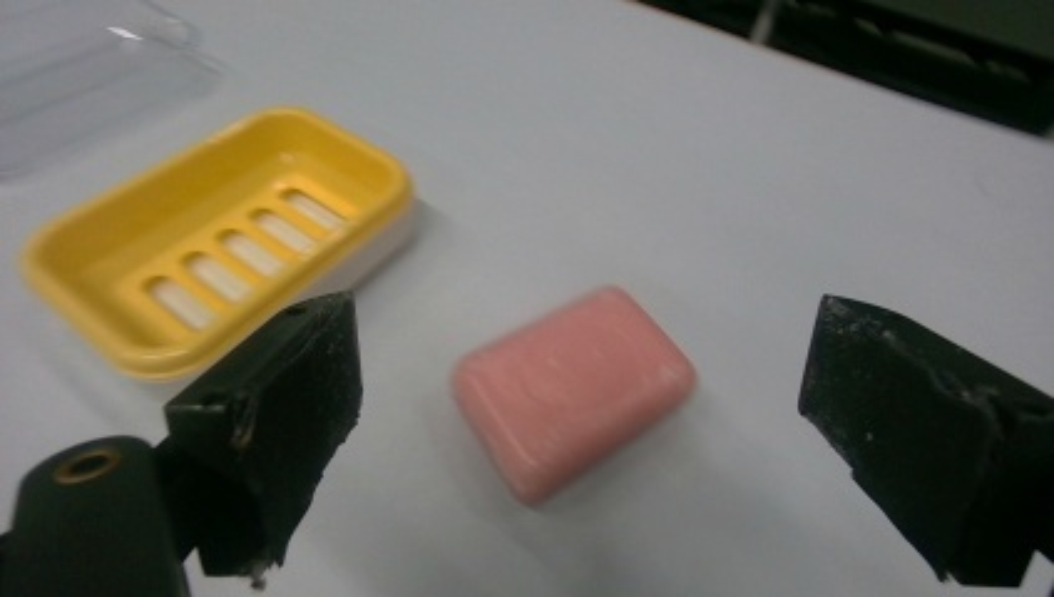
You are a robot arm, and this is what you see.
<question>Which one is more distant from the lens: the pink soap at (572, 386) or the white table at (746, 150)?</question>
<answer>The white table.</answer>
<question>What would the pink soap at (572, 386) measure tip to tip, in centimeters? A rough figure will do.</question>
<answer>8 centimeters.</answer>
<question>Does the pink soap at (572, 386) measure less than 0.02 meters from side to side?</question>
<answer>Nope.</answer>
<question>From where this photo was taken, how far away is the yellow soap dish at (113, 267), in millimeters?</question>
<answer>216 millimeters.</answer>
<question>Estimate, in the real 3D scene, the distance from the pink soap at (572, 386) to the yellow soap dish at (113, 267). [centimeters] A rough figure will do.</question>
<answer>19 centimeters.</answer>
